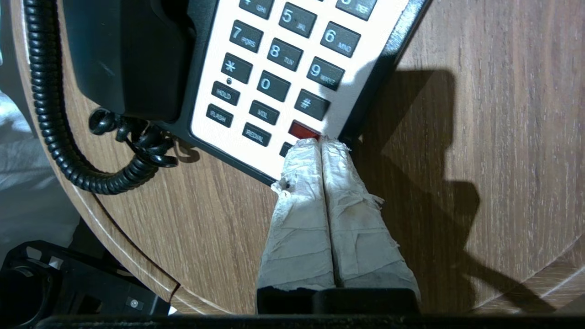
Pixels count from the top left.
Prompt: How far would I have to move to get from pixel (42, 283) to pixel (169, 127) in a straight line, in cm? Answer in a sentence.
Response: Pixel (42, 283) and pixel (169, 127) sit about 47.1cm from each other.

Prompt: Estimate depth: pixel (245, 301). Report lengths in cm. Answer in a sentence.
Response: The camera sees pixel (245, 301) at a depth of 21.9cm.

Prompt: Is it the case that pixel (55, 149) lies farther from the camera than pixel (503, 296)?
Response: Yep.

